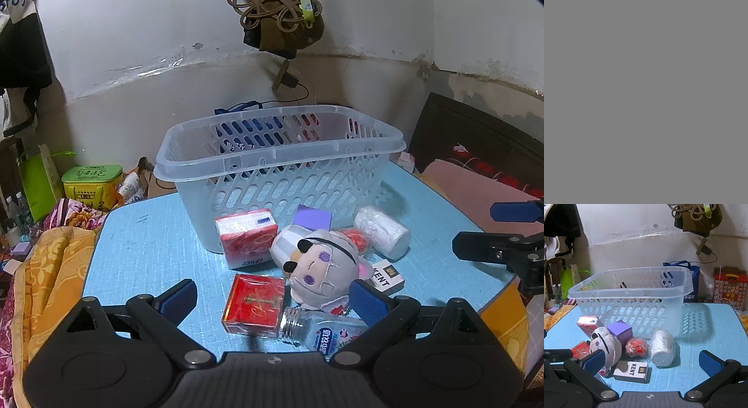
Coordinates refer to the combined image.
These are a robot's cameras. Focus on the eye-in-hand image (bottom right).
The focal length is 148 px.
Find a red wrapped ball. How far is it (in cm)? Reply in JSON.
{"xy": [637, 346], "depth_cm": 27.3}
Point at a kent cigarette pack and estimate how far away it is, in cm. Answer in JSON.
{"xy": [631, 371], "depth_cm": 24.1}
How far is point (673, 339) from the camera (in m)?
0.282
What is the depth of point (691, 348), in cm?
29.7
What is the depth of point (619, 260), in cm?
111.0
